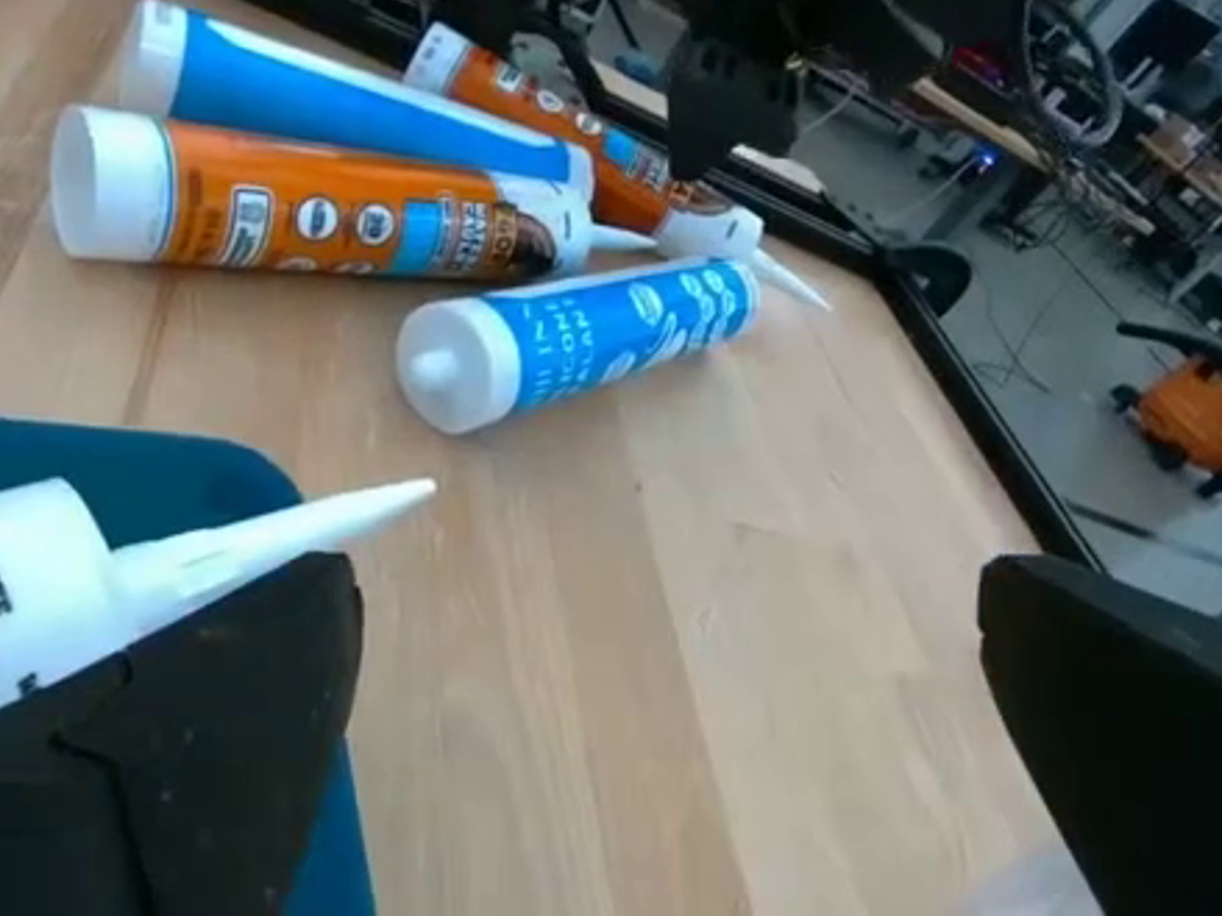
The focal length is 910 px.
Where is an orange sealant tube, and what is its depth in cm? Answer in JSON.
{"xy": [179, 193], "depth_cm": 29.3}
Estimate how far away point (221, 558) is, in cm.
16.5
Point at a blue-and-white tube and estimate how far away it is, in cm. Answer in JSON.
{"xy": [204, 70], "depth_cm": 35.5}
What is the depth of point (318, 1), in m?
0.503
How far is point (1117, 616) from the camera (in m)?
0.082
